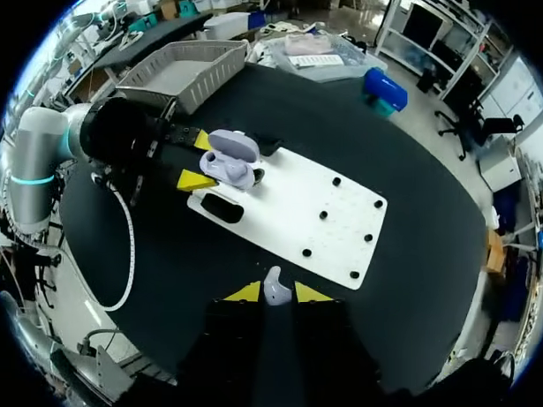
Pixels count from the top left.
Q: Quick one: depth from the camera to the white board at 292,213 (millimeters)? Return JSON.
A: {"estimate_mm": 271}
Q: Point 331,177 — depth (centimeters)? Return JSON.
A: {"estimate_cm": 29}
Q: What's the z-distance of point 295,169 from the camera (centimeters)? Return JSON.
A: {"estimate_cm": 29}
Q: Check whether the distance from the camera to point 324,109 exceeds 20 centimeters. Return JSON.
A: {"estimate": true}
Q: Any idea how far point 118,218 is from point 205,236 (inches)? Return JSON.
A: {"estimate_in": 8}
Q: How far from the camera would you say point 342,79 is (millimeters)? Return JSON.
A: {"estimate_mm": 569}
